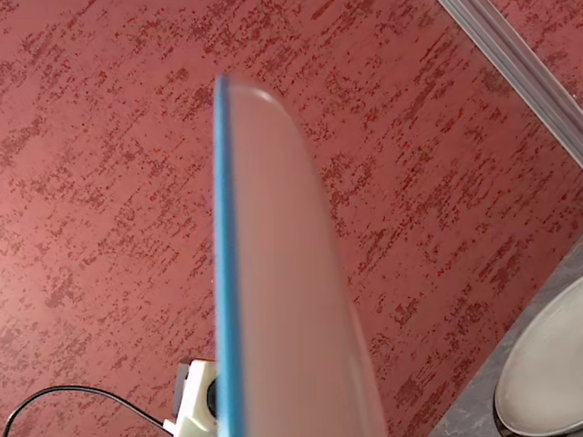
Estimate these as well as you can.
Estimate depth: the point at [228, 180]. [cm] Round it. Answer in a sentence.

The distance between the camera and the point at [228, 180] comes out to 8 centimeters.

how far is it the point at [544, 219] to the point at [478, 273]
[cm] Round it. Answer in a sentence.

In the real scene, the point at [544, 219] and the point at [478, 273] are separated by 13 centimeters, point to point.

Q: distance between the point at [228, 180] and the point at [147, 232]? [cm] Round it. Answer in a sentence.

In the real scene, the point at [228, 180] and the point at [147, 232] are separated by 64 centimeters, point to point.

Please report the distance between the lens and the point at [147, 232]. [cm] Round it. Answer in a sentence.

In camera coordinates, the point at [147, 232] has a depth of 70 centimeters.

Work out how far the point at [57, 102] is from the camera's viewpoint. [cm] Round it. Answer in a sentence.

Seen from the camera, the point at [57, 102] lies at a depth of 71 centimeters.

